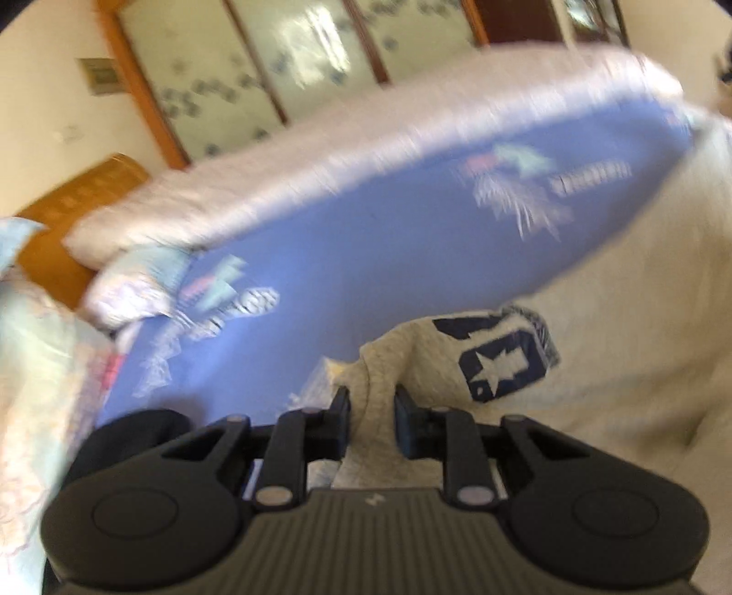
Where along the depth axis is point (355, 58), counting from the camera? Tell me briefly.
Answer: The camera is separated from point (355, 58) by 162.4 cm.
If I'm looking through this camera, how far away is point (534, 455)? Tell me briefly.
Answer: The range from the camera to point (534, 455) is 7.0 cm.
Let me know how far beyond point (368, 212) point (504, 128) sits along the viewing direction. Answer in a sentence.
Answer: The depth of point (504, 128) minus the depth of point (368, 212) comes out to 9.6 cm.
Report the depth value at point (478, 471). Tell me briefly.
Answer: In camera coordinates, point (478, 471) has a depth of 6.7 cm.
